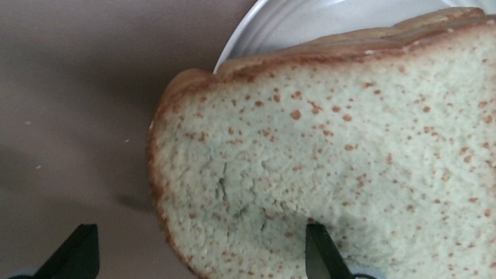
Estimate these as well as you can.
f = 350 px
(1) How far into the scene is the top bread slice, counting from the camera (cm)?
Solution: about 13.2 cm
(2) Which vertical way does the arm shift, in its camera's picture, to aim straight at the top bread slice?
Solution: up
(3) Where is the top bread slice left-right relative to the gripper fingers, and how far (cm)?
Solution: 6.6 cm right
